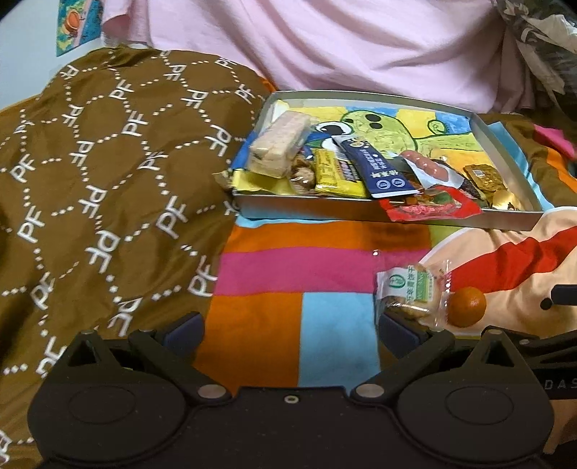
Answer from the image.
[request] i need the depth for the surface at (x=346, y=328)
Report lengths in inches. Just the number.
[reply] 7.9
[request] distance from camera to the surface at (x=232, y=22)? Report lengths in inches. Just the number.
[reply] 13.1
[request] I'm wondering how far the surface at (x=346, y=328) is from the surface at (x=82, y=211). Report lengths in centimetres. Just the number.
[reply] 26.0
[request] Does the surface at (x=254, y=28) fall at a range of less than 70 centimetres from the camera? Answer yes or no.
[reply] Yes.
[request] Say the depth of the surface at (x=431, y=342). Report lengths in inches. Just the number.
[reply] 3.2
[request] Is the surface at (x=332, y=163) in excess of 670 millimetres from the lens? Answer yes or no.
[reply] No.
